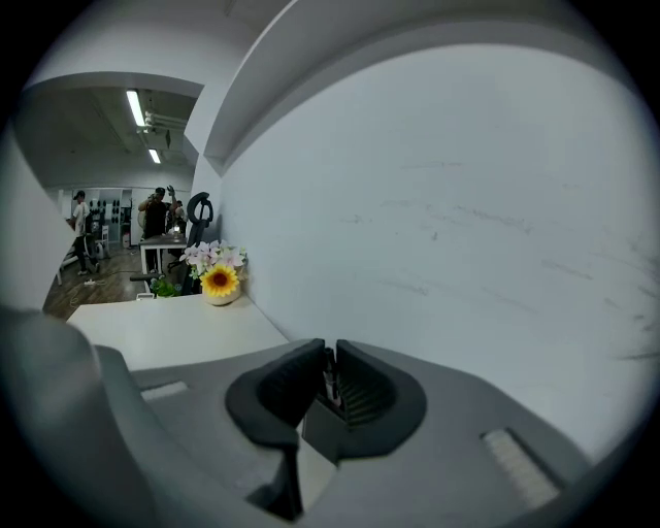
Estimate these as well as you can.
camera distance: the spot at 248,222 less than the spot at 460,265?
no

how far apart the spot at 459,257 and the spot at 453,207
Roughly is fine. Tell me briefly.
It comes to 5 cm.

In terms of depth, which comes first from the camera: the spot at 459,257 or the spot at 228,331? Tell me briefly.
Closer: the spot at 459,257

